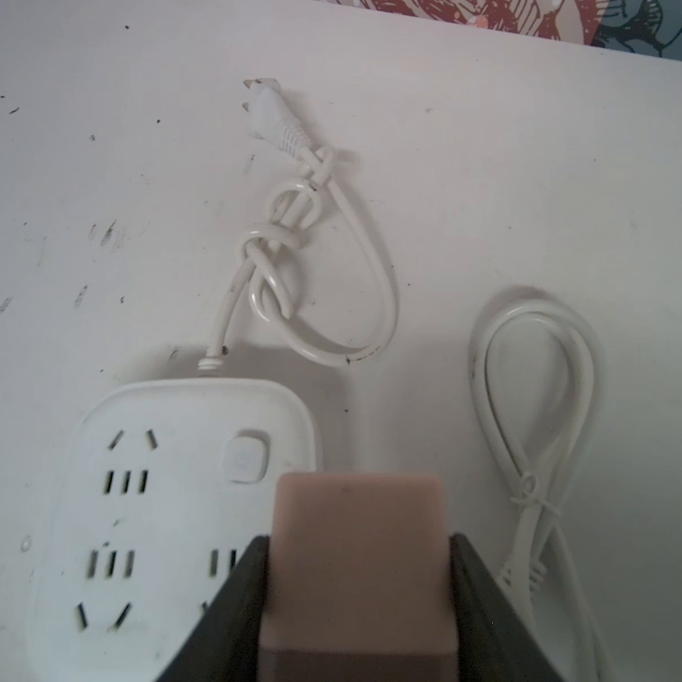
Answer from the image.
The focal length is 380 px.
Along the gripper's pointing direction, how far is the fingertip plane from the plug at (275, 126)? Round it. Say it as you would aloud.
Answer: eighteen centimetres
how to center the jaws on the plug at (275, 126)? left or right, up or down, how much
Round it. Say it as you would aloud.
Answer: left by four centimetres, then up by nine centimetres
